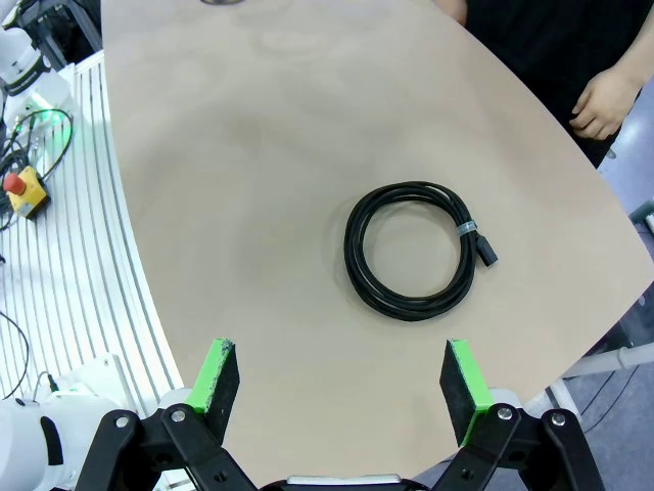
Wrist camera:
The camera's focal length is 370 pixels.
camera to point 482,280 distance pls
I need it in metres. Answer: That's 0.379 metres.
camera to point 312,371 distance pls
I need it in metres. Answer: That's 0.355 metres.
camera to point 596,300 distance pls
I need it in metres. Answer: That's 0.363 metres.
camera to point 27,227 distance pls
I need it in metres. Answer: That's 0.599 metres.
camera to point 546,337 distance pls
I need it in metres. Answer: That's 0.354 metres.
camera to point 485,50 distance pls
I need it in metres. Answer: That's 0.505 metres.
